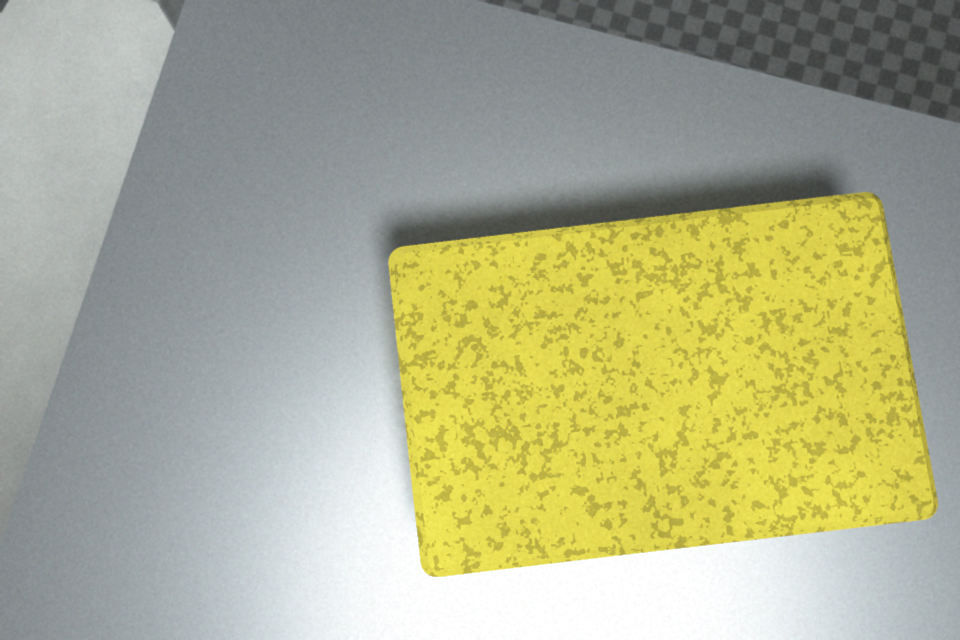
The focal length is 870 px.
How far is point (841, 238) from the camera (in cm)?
18.8
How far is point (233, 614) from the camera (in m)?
0.213
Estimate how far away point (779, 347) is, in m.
0.185
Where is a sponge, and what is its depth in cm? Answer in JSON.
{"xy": [657, 385], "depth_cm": 18.4}
